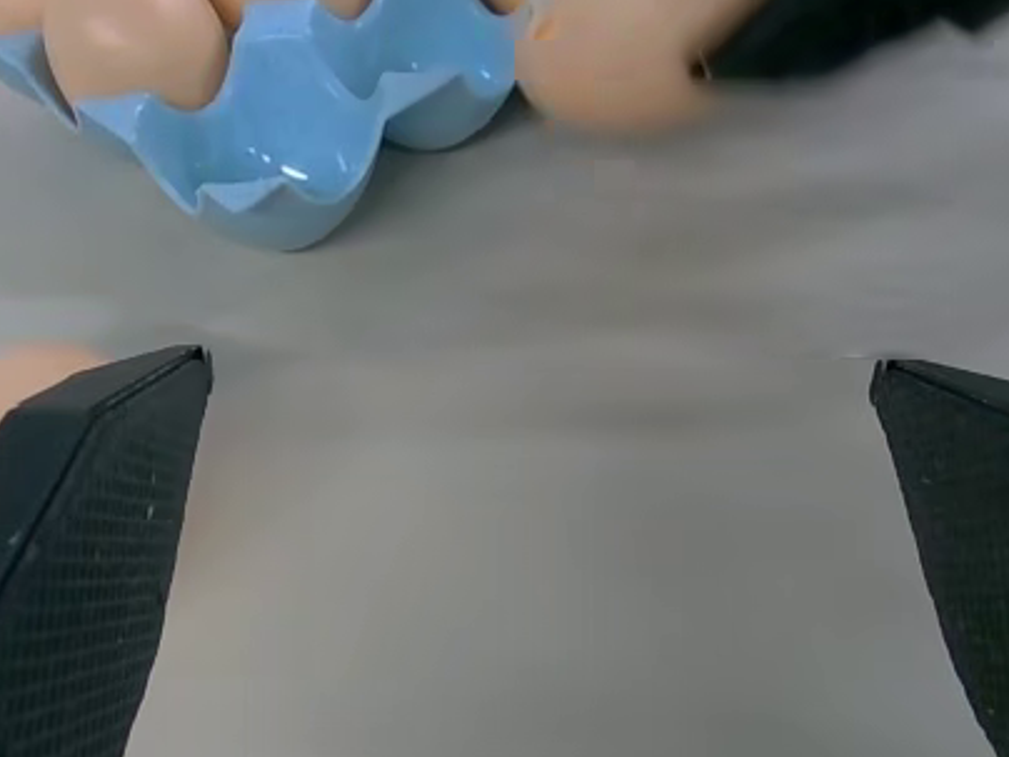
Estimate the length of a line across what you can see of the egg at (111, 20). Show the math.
True span: about 3.9 cm
Edge pixels: (46, 16), (223, 28)
Span in pixels = sqrt((223 - 46)^2 + (28 - 16)^2) = 177 px
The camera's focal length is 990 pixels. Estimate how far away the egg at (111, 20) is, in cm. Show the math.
Distance = focal length * true span / span in pixels = 990 * 3.9 / 177 = 21.8 cm
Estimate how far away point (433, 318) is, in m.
0.199
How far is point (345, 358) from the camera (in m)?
0.193
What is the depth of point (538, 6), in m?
0.218
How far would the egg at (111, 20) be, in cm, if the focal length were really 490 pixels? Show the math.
Distance = focal length * true span / span in pixels = 490 * 3.9 / 177 = 10.8 cm
